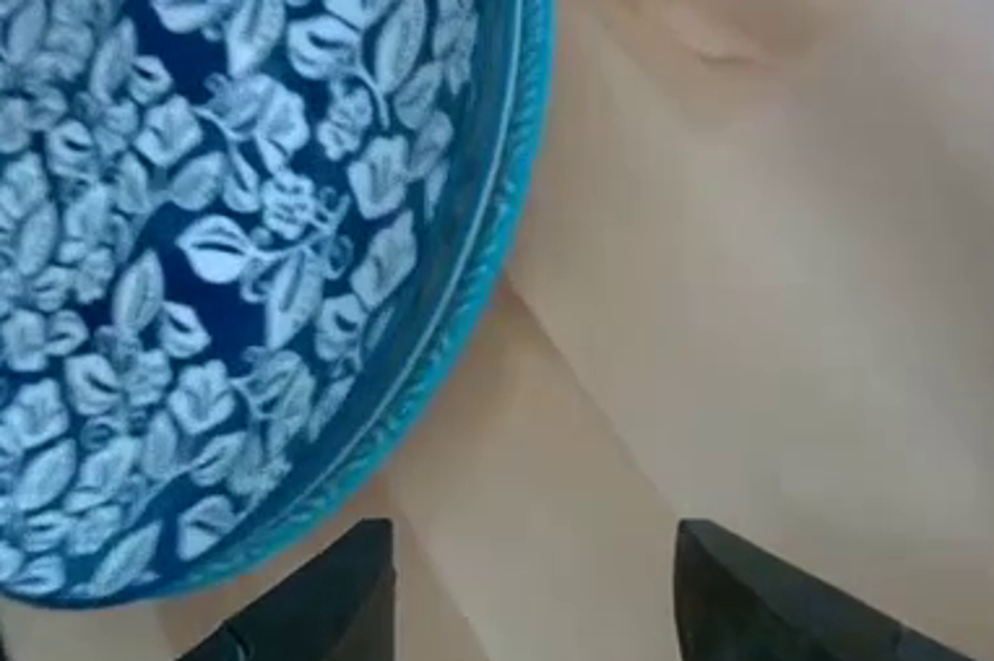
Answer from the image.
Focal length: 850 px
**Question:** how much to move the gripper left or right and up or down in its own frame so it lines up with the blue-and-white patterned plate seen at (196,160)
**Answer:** 71 mm to the left, 43 mm up

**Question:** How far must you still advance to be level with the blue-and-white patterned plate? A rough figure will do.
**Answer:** Approximately 89 mm

